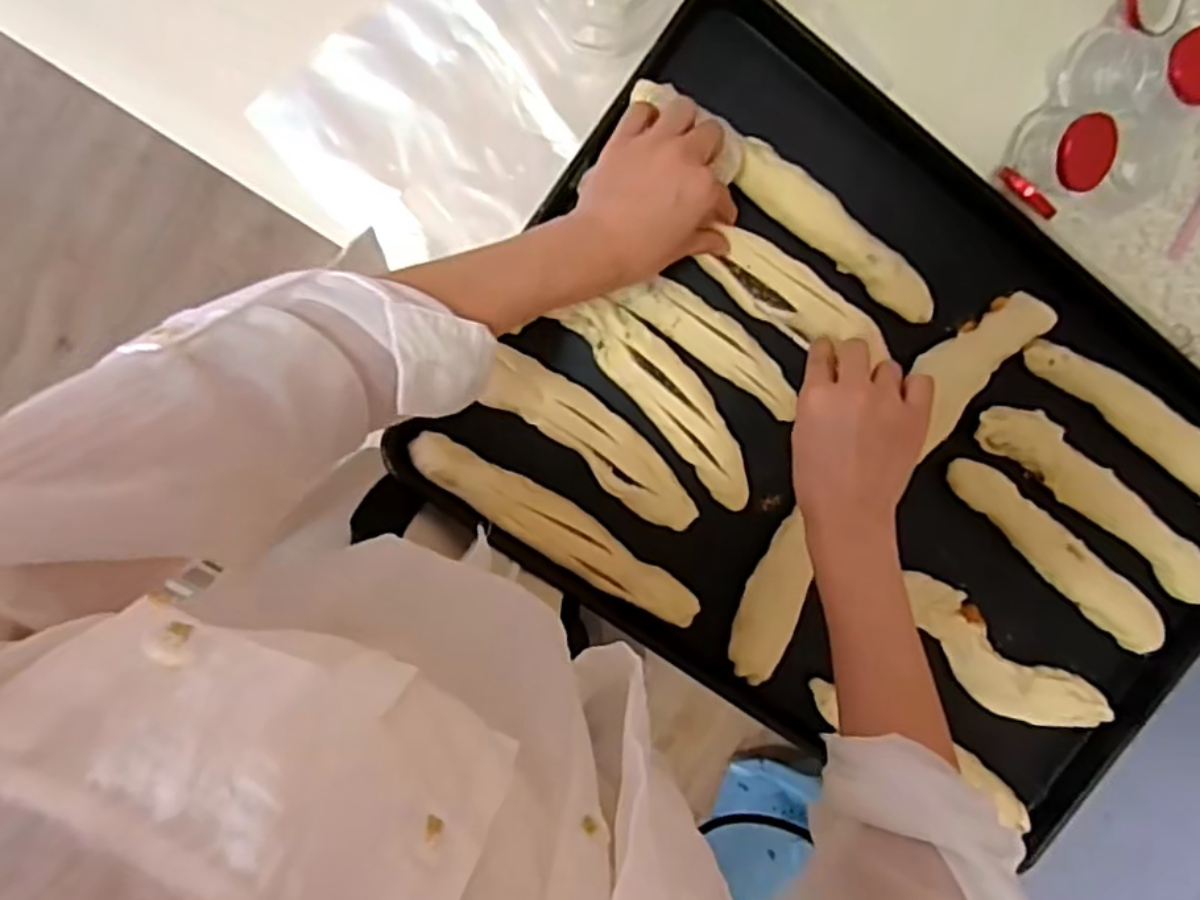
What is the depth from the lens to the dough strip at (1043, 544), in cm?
61.2
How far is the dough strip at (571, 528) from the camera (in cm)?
56.8
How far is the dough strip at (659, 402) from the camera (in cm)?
56.3
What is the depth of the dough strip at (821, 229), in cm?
56.2
